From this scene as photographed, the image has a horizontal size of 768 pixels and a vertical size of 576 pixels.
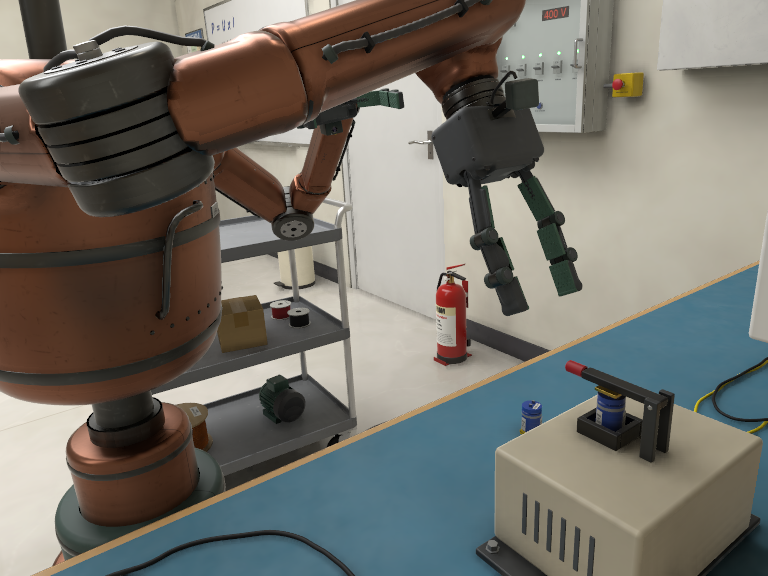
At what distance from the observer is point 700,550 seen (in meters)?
0.508

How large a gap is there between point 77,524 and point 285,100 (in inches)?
36.41

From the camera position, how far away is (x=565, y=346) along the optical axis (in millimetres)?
1010

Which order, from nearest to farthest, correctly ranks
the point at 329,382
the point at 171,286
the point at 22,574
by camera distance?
1. the point at 171,286
2. the point at 22,574
3. the point at 329,382

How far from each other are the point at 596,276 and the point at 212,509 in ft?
6.892

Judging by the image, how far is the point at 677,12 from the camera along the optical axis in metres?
1.803

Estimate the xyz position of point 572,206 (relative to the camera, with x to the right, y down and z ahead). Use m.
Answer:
(0.786, -0.340, 2.456)

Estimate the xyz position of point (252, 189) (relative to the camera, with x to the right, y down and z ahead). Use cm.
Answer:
(-28.4, -21.3, 127.1)

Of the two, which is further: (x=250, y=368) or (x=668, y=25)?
(x=250, y=368)

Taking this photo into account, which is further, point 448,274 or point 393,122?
point 393,122

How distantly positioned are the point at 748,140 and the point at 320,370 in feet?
6.558

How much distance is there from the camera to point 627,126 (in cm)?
217.8

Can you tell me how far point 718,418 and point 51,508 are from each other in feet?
6.818

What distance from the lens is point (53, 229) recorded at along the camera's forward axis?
74.4 cm

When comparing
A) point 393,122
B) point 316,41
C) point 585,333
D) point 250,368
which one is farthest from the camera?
point 393,122

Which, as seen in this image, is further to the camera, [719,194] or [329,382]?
[329,382]

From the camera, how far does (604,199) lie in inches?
91.56

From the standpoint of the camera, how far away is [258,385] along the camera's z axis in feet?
9.141

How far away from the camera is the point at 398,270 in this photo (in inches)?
143.18

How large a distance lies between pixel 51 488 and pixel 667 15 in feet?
8.571

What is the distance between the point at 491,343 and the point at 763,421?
2282 mm

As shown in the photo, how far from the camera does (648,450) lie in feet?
1.682

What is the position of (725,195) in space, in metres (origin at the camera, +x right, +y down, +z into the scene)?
(1.133, -0.307, 1.953)
